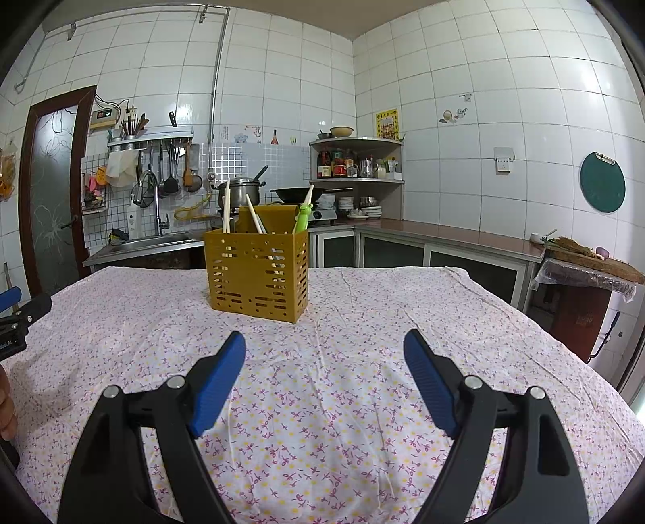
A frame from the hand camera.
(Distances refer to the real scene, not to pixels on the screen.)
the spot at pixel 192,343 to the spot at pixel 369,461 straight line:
258 mm.
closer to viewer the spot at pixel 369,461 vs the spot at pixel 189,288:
The spot at pixel 369,461.
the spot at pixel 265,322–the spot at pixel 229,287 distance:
81 mm.
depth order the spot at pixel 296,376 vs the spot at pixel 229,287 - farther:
The spot at pixel 229,287.
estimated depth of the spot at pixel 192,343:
286 mm.
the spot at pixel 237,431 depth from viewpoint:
166 mm.
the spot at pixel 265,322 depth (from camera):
359 mm.
